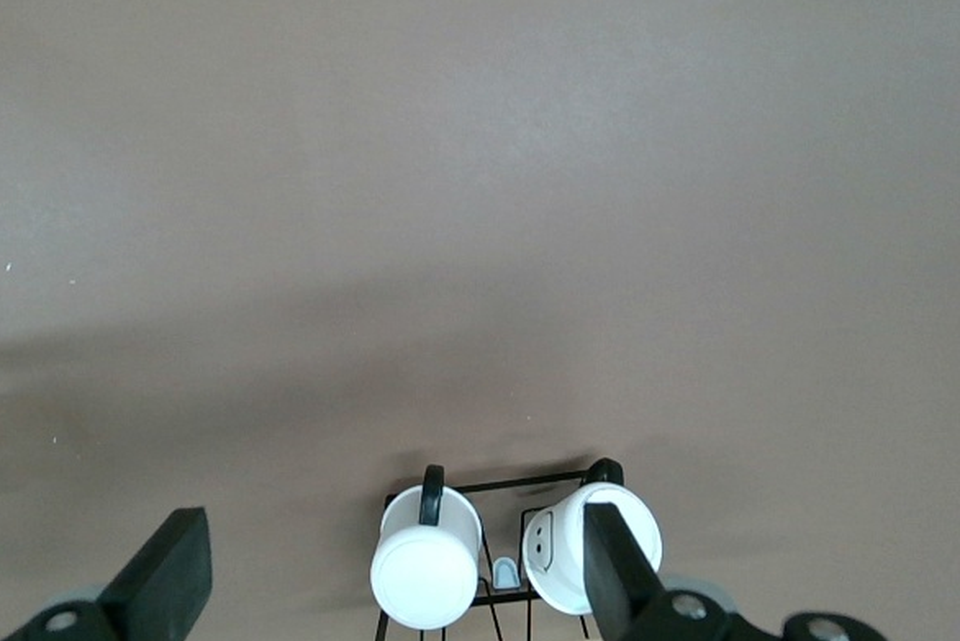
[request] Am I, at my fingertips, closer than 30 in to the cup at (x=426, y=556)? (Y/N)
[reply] Y
